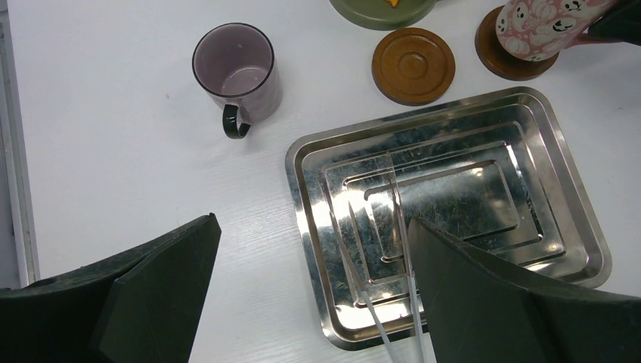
Q1. If some code reports x(the mauve mug at x=234, y=60) > x(the pink mug at x=541, y=26) for this photo, which way across the image, right or left, does its x-axis run?
A1. left

Q2. Counting pixel columns from the left edge, does the pink mug at x=541, y=26 come before the middle column?
A2. no

